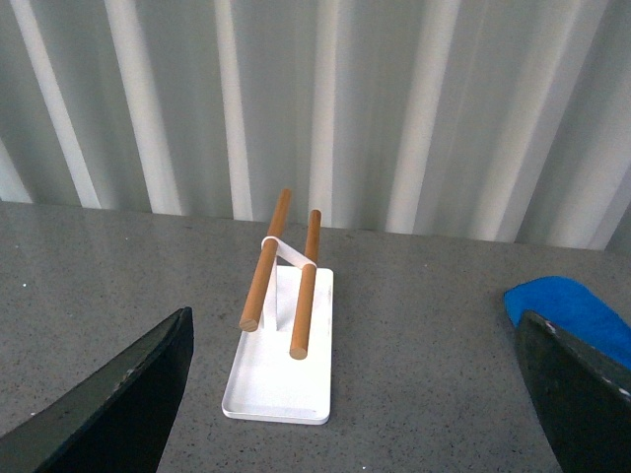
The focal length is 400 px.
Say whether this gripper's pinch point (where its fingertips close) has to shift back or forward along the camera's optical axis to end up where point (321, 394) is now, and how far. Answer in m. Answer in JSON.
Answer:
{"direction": "forward", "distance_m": 0.307}

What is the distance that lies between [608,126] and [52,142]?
919 millimetres

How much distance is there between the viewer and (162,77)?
1.965ft

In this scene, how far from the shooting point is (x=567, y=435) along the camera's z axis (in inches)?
3.22

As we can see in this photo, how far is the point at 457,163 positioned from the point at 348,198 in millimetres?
192

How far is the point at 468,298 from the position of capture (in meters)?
0.559

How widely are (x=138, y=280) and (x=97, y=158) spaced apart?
0.269m

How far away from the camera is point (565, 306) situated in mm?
474

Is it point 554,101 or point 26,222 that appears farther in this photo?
point 26,222

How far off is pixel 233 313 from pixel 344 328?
0.145 meters

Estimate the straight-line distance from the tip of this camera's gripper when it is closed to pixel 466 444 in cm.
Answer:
34.6

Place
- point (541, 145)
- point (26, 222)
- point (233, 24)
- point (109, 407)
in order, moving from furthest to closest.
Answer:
1. point (26, 222)
2. point (541, 145)
3. point (233, 24)
4. point (109, 407)

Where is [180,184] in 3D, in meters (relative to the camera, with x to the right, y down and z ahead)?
(-0.241, -0.104, 0.705)

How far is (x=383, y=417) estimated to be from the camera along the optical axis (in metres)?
0.393

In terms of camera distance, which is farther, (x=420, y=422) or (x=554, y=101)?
(x=554, y=101)

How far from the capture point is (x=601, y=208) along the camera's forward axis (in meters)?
0.644

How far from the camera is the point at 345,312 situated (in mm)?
524

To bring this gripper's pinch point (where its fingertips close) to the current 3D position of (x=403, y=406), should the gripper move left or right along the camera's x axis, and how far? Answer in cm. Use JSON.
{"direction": "right", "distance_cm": 8.2}

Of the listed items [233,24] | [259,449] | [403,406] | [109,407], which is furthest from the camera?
[233,24]

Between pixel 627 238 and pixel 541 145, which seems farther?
pixel 627 238

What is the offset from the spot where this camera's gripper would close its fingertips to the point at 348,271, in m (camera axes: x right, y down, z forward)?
(0.042, 0.023, 0.504)

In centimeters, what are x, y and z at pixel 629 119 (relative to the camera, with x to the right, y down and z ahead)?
(46.2, -18.0, 57.3)

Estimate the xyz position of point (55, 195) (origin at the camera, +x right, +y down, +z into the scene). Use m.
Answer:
(-0.512, -0.092, 0.769)

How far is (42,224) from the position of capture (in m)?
0.693

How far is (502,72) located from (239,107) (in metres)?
0.395

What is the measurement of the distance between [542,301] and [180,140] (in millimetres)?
595

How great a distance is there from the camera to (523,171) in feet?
2.051
